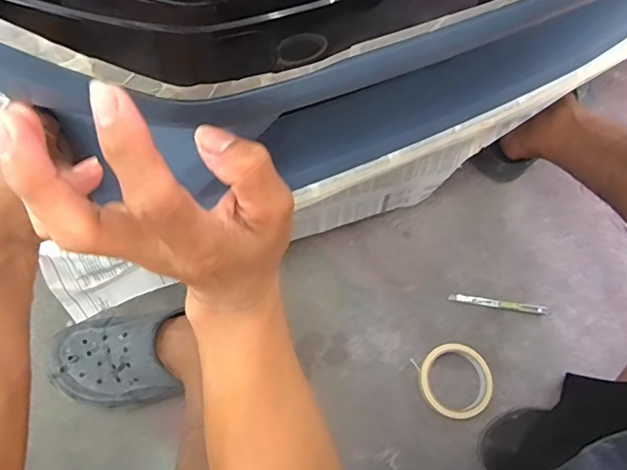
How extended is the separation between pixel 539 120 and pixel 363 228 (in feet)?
1.011

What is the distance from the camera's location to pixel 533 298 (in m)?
0.713

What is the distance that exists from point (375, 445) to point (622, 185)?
46.3cm

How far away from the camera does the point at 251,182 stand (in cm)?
21.8

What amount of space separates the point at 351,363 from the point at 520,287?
0.284 metres

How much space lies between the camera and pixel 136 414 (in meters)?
0.617

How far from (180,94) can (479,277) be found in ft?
1.809

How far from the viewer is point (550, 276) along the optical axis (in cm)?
72.6

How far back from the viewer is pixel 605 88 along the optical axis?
0.874 metres

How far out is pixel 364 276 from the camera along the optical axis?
709mm

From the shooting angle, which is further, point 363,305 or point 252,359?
point 363,305

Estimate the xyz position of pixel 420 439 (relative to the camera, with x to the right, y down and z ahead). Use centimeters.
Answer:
(14.5, 27.5, 63.6)

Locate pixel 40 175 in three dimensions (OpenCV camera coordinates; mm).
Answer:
(-95, -21, 164)

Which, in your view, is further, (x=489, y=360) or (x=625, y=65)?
(x=625, y=65)

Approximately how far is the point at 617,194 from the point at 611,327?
0.218 m

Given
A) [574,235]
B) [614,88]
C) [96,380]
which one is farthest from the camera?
[614,88]

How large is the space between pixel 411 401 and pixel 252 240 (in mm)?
502

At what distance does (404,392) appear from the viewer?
652 mm

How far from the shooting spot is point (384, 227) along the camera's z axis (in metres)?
0.743

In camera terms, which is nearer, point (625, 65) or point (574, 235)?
point (574, 235)

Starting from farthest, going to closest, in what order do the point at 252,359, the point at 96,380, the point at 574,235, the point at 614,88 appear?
the point at 614,88, the point at 574,235, the point at 96,380, the point at 252,359

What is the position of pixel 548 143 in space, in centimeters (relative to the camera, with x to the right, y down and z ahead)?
(34.4, -13.4, 69.2)

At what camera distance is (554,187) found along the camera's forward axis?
2.550 ft
